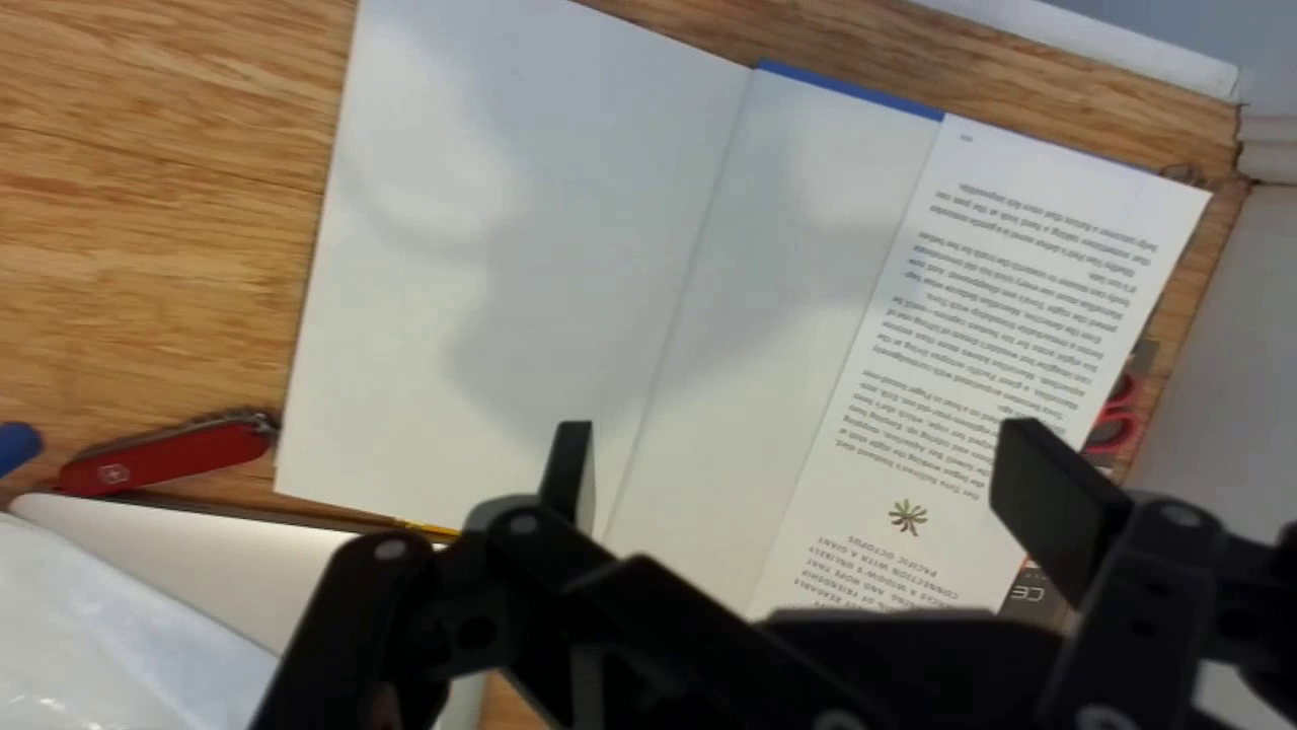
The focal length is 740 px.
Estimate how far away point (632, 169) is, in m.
0.325
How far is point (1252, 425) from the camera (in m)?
0.359
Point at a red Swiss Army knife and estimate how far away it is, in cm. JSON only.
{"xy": [167, 459], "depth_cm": 33.2}
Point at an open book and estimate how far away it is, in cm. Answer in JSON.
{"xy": [730, 324], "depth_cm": 33.7}
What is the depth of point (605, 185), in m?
0.325
